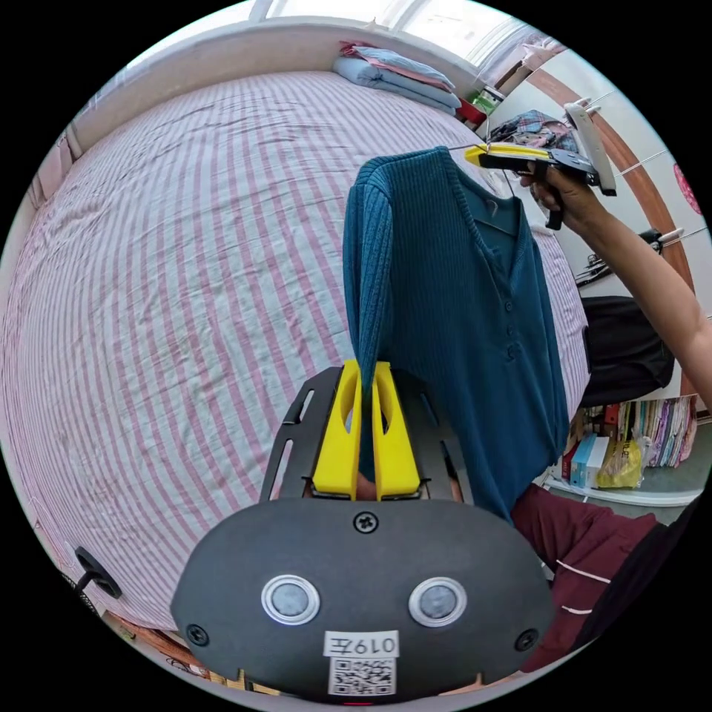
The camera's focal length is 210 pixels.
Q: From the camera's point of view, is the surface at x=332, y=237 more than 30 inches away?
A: no
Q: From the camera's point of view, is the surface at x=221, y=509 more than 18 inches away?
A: no
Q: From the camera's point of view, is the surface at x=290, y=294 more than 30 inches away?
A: no
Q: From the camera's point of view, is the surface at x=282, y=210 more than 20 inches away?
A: no
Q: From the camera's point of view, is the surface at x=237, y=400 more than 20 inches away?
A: no
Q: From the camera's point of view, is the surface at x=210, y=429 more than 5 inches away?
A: yes
